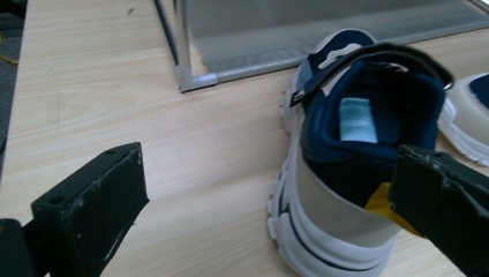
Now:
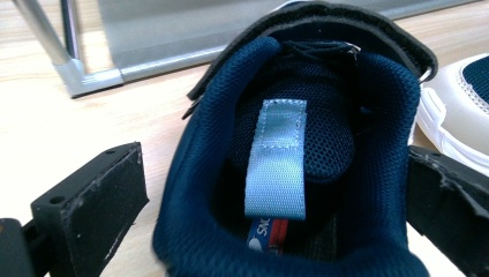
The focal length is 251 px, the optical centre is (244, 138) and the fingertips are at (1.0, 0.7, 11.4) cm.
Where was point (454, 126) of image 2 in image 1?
[462, 123]
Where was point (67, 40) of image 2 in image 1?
[172, 49]
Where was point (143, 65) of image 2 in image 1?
[232, 70]
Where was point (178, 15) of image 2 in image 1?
[249, 33]
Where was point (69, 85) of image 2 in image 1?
[182, 83]
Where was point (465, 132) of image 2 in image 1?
[469, 127]
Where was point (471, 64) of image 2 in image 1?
[475, 79]
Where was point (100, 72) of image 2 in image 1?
[204, 74]
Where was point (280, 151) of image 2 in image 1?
[359, 127]
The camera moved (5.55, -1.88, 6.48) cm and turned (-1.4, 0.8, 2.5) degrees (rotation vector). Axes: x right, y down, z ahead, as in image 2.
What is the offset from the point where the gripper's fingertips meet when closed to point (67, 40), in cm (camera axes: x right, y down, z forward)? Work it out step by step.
Same point in image 1: (172, 49)
Lens distortion: small
With the camera's turn undone = (172, 49) rotated by (1.4, -0.8, -2.5) degrees = (164, 45)
Disparity in x = 164 - 67 = 97 px
Pixels from centre = 164 - 244 = -80 px
Depth = (focal length * move right - pixels from centre * move ahead) / disparity = (251 * 5.55 - (-80) * 6.48) / 97 = (1393.05 - (-518.4)) / 97 = 1911.45 / 97 = 19.7 cm
Right of the camera ~ -14.1 cm
Down from the camera ~ -7.8 cm
From the fingertips = (right, down, depth) - fingertips = (-14.1, -7.8, 19.7) - (1.0, 0.7, 11.4) = (-15.1, -8.5, 8.3) cm
Between the fingers? no
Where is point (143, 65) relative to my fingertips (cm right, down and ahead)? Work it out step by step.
Same point in image 1: (232, 70)
Lens distortion: small
With the camera's turn undone = (232, 70) rotated by (1.4, -0.8, -2.5) degrees = (225, 64)
Disparity in x = 225 - 143 = 82 px
Pixels from centre = 225 - 244 = -19 px
Depth = (focal length * move right - pixels from centre * move ahead) / disparity = (251 * 5.55 - (-19) * 6.48) / 82 = (1393.05 - (-123.12)) / 82 = 1516.17 / 82 = 18.5 cm
Right of the camera = (x - centre x) * depth / focal length = (143 - 244) * 18.5 / 251 = -7.4 cm
Down from the camera = (y - centre y) * depth / focal length = (65 - 138) * 18.5 / 251 = -5.4 cm
From the fingertips = (right, down, depth) - fingertips = (-7.4, -5.4, 18.5) - (1.0, 0.7, 11.4) = (-8.4, -6.1, 7.1) cm
Between the fingers? no
